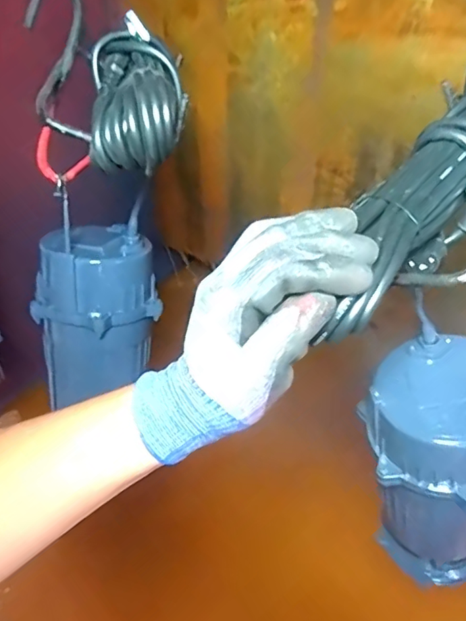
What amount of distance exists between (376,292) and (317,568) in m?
1.076

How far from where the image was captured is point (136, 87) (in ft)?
1.222

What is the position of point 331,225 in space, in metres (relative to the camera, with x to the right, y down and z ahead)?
(0.060, -0.051, 0.320)

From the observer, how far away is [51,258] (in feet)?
2.056

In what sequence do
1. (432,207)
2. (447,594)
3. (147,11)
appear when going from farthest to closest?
1. (147,11)
2. (447,594)
3. (432,207)

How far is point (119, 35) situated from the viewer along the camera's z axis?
19.68 inches

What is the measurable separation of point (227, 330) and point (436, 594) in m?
1.090

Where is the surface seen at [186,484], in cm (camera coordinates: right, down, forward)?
(-11.3, 42.2, 125.9)

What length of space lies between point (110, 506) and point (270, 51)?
1.080 m

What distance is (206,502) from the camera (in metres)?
1.262

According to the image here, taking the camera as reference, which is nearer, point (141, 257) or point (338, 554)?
point (141, 257)

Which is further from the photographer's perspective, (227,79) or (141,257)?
(227,79)

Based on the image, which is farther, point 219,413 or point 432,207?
point 432,207

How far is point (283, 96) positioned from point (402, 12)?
314 millimetres

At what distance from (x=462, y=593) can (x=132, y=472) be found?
104.0 cm

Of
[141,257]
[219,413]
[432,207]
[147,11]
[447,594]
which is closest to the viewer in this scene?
[219,413]

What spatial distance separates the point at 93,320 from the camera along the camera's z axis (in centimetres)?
62.5

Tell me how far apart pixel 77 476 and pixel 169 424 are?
66mm

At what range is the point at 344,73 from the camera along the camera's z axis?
1140 millimetres

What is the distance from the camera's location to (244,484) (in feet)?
4.207

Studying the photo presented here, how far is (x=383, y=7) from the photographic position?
3.321ft

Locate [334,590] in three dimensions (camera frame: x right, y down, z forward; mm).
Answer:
(233, 640, 1177)

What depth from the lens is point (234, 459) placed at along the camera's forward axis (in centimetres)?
128.6
